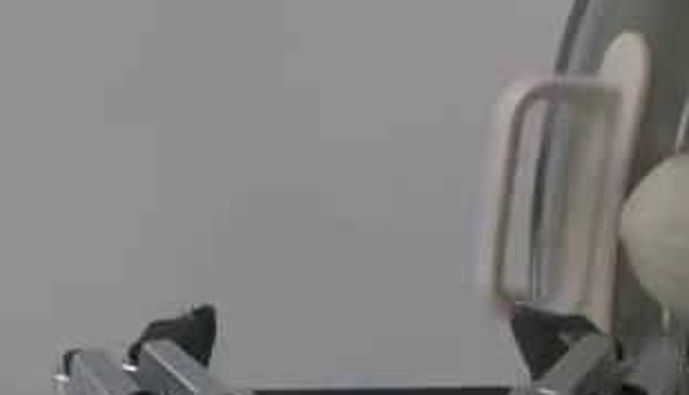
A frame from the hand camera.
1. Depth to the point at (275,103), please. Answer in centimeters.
55.5
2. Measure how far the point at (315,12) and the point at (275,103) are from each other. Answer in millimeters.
76
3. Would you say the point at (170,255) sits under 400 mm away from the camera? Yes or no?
No
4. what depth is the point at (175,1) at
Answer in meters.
0.543
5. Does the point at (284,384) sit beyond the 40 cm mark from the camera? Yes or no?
Yes
